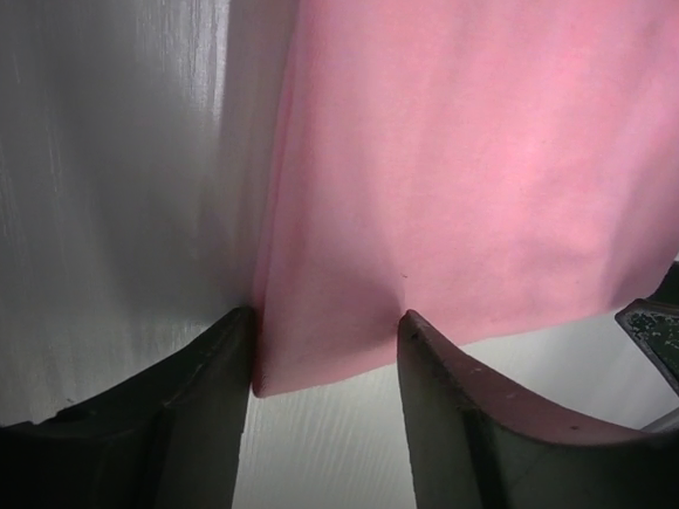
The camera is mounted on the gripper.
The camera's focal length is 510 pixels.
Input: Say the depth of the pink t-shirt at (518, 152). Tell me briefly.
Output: 16.0 cm.
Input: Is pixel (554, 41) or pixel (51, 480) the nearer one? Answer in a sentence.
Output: Pretty sure it's pixel (51, 480).
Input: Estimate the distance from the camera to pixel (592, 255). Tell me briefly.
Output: Depth: 20.9 cm.
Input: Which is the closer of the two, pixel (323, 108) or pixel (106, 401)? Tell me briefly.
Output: Pixel (106, 401), it seems.
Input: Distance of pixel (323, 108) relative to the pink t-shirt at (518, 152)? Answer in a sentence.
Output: I'd say 7.4 cm.
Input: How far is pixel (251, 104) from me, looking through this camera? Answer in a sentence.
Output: It's roughly 11.6 cm from the lens.
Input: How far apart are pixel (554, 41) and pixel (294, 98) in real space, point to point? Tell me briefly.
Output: Straight line: 8.1 cm.
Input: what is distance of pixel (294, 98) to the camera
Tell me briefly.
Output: Around 11.4 cm.
